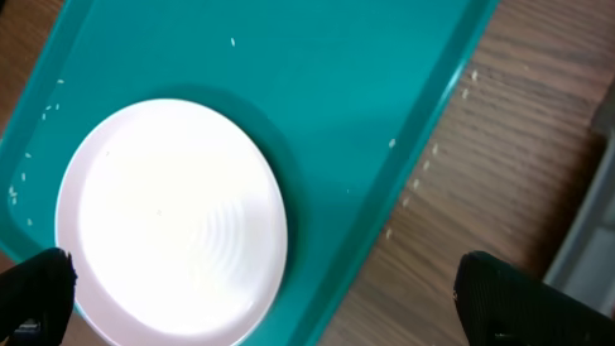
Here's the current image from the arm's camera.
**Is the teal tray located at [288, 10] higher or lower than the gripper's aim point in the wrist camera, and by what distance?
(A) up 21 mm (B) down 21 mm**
(A) up 21 mm

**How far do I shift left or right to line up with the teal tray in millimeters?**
right 16 mm

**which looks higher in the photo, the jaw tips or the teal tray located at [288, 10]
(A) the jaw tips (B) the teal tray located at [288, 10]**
(B) the teal tray located at [288, 10]

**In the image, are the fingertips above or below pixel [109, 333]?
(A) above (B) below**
(A) above

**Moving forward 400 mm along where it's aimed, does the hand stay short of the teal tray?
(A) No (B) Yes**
(A) No

